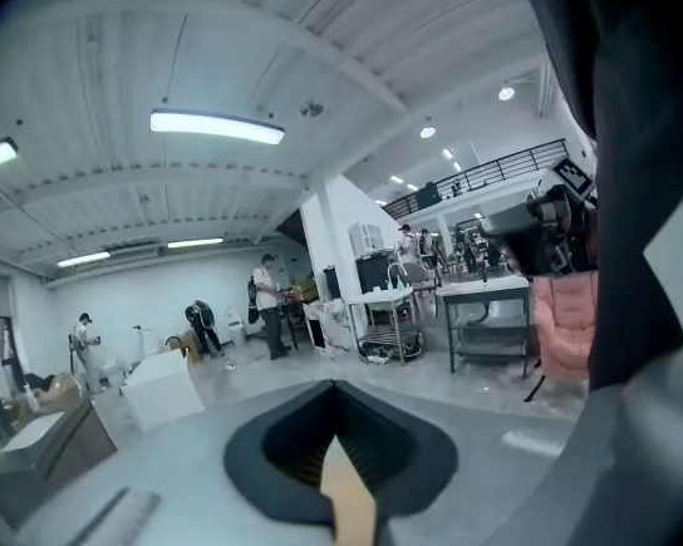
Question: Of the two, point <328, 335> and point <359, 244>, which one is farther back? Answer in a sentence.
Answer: Checking point <328, 335> against point <359, 244>, the farther from the camera turns out to be point <359, 244>.

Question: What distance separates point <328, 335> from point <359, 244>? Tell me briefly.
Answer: Going straight from point <328, 335> to point <359, 244> covers 2.29m.

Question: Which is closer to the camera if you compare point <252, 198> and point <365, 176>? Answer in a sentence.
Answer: Between point <252, 198> and point <365, 176>, the lens is nearest to point <252, 198>.

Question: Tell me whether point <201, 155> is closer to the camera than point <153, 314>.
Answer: yes

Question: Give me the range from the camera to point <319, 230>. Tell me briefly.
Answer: The photo places point <319, 230> at a depth of 3.65m.

